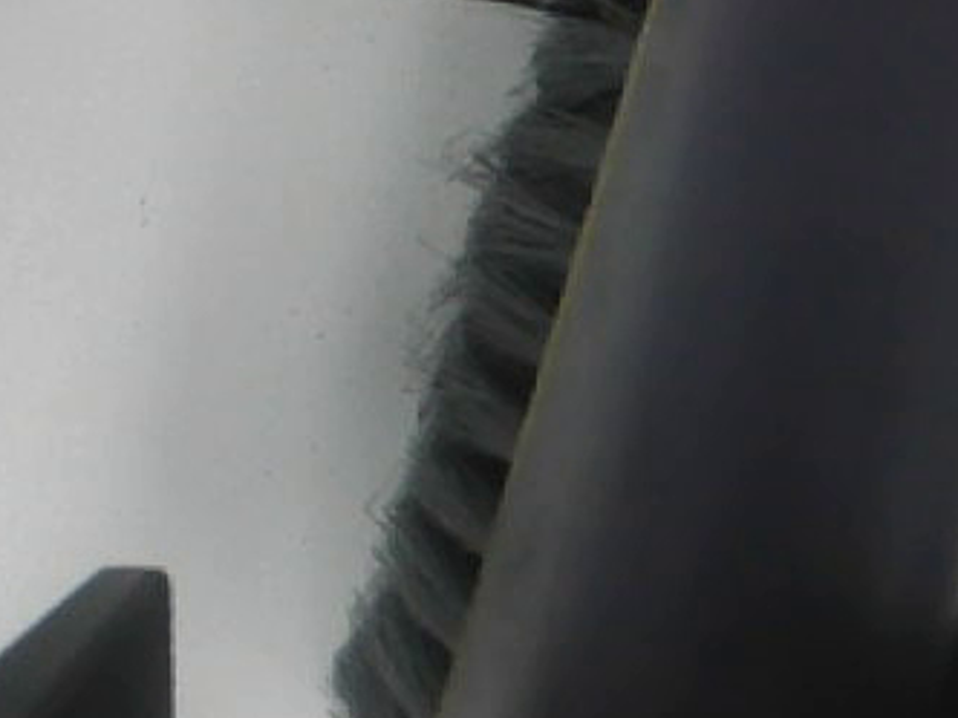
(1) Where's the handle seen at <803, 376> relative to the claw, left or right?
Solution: right
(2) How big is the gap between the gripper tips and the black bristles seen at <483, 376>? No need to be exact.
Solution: 8 cm
